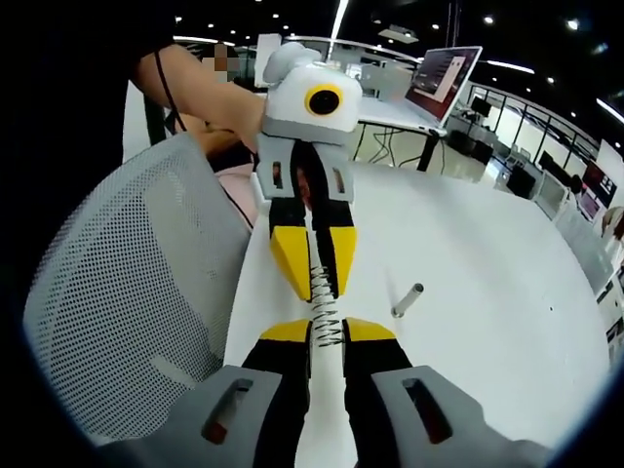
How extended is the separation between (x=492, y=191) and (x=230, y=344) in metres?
0.871

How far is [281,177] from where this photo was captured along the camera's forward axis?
0.468ft

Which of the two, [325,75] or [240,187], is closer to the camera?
[325,75]

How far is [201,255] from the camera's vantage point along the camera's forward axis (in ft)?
0.670

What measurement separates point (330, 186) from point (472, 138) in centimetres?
534.8

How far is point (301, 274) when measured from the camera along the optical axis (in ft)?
0.404

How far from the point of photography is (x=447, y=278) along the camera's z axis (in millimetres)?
265

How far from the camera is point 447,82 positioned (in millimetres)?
331

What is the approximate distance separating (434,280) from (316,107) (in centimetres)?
26.6

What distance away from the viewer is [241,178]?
74.8 cm

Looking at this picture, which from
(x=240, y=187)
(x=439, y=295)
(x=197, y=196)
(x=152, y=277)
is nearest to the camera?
(x=152, y=277)

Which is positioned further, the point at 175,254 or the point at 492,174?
the point at 492,174

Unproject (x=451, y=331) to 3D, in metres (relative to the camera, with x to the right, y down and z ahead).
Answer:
(0.166, 0.128, 0.200)

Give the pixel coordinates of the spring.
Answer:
(323, 306)

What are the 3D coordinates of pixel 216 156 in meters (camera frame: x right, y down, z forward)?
(-0.430, -0.310, 0.741)

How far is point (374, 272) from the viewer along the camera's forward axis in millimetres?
266

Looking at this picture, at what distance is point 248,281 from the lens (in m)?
0.235

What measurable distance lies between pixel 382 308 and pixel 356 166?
1.257 feet
